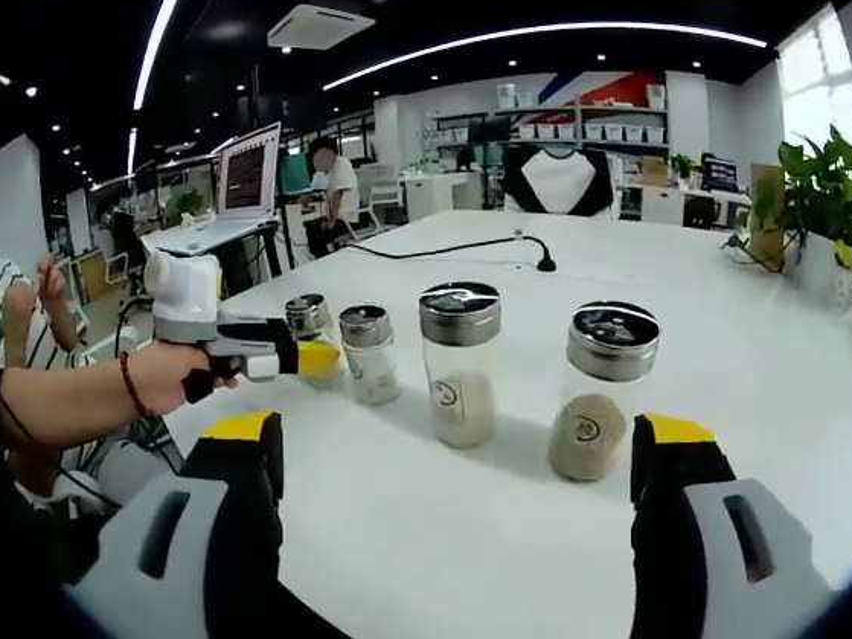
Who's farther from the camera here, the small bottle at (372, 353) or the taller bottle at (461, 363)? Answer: small bottle
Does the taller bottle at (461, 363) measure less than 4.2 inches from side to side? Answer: yes
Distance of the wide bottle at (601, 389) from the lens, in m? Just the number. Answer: 0.152
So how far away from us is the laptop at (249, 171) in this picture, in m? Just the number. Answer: 0.703
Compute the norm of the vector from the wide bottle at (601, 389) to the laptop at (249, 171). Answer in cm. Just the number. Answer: 90.6
